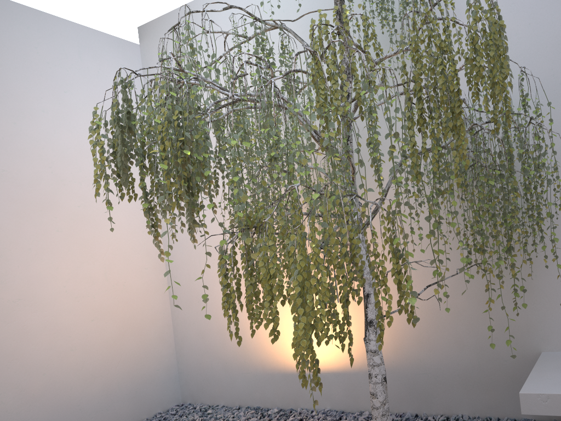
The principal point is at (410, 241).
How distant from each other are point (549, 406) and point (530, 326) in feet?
2.43

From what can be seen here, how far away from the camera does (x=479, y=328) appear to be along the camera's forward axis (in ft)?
9.62

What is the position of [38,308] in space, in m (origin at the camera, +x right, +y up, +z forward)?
(-2.58, -0.47, 3.20)

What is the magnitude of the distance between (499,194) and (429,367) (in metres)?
1.51

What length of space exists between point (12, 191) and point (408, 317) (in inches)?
124

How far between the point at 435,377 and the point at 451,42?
2.11 meters

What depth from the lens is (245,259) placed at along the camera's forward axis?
1.86 m

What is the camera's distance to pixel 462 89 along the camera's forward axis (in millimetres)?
2892

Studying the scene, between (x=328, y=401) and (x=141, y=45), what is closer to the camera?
(x=328, y=401)

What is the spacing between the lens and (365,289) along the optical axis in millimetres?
2632

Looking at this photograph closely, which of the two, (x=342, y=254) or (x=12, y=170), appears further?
(x=12, y=170)

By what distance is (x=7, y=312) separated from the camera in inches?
120

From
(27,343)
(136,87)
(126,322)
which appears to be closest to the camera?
(27,343)

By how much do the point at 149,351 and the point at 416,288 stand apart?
2.46 metres

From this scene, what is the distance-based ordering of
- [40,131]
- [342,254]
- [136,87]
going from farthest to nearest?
1. [136,87]
2. [40,131]
3. [342,254]

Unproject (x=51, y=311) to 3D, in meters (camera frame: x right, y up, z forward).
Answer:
(-2.54, -0.50, 3.27)

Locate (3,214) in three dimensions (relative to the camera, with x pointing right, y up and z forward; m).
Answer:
(-2.72, 0.18, 3.08)

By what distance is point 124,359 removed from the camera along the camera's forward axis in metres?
3.71

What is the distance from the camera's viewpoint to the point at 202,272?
2.14 meters

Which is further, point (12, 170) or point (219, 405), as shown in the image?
point (219, 405)

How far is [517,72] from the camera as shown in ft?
9.01

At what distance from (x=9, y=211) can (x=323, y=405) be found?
2554 mm

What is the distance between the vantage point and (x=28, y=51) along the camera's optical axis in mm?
3309
